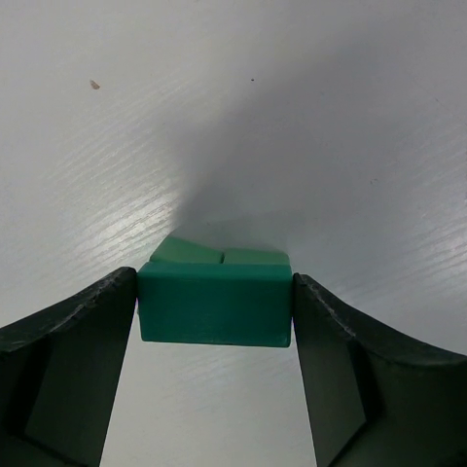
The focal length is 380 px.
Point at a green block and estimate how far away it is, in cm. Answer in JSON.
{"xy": [215, 309], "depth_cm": 14.4}
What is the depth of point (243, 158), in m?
0.173
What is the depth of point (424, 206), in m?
0.173
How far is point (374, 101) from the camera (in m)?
0.162
